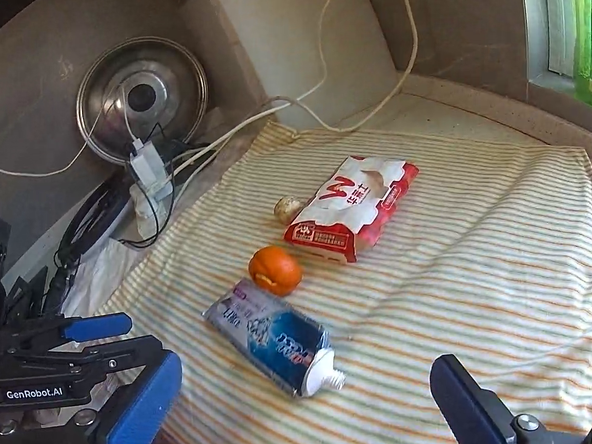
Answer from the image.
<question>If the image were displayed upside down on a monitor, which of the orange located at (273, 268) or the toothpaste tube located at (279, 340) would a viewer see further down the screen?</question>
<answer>The orange.</answer>
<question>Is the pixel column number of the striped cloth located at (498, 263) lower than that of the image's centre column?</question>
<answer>No.</answer>
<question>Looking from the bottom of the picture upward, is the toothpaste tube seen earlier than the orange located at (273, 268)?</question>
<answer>Yes.</answer>
